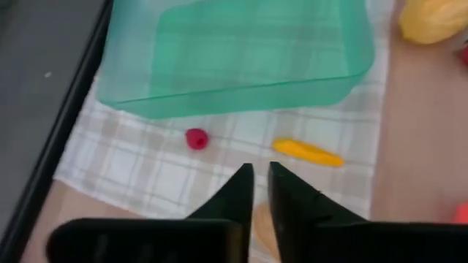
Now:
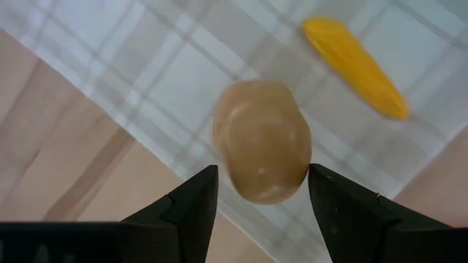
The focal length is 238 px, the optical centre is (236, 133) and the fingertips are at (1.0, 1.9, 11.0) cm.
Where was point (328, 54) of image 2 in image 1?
[290, 153]
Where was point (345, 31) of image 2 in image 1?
[291, 141]
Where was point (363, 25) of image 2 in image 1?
[298, 134]
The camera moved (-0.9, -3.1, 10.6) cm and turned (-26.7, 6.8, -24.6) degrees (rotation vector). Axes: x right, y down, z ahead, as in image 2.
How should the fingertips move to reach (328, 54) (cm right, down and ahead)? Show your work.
In image 1: (290, 153)
Lens distortion: small
With the camera's turn undone = (290, 153) rotated by (26.7, -6.8, 24.6) degrees = (274, 58)
Shift in x = 274 - 328 = -54 px
Pixels from centre = 274 - 236 = 38 px
Depth = (focal length * move right - pixels from centre * move ahead) / shift = (238 * (-0.9) - 38 * 10.6) / (-54) = (-214.2 - 402.8) / (-54) = -617 / (-54) = 11.4 cm
Right of the camera = (x - centre x) * depth / focal length = (328 - 236) * 11.4 / 238 = 4.4 cm
Down from the camera = (y - centre y) * depth / focal length = (54 - 133) * 11.4 / 238 = -3.8 cm
From the fingertips = (right, down, depth) - fingertips = (4.4, -3.8, 11.4) - (1.0, 1.9, 11.0) = (3.4, -5.7, 0.4) cm
Would closing now pinch that exact spot? no
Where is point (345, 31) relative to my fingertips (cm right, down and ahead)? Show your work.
In image 1: (291, 141)
Lens distortion: small
With the camera's turn undone = (291, 141) rotated by (26.7, -6.8, 24.6) degrees = (281, 46)
Shift in x = 281 - 345 = -64 px
Pixels from centre = 281 - 236 = 45 px
Depth = (focal length * move right - pixels from centre * move ahead) / shift = (238 * (-0.9) - 45 * 10.6) / (-64) = (-214.2 - 477) / (-64) = -691.2 / (-64) = 10.8 cm
Right of the camera = (x - centre x) * depth / focal length = (345 - 236) * 10.8 / 238 = 4.9 cm
Down from the camera = (y - centre y) * depth / focal length = (31 - 133) * 10.8 / 238 = -4.6 cm
From the fingertips = (right, down, depth) - fingertips = (4.9, -4.6, 10.8) - (1.0, 1.9, 11.0) = (3.9, -6.5, -0.2) cm
Would closing now pinch that exact spot? no
